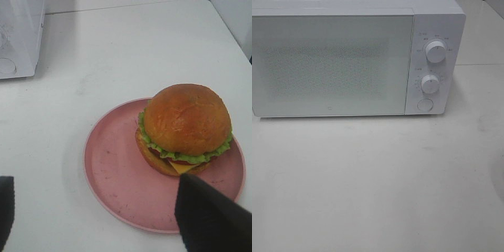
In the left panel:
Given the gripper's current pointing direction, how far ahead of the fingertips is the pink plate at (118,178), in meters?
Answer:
approximately 0.234 meters
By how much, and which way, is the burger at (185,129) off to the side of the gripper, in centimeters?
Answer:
10.8 centimeters to the right
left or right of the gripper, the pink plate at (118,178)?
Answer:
right
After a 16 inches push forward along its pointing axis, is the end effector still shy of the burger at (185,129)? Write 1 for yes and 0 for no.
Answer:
0
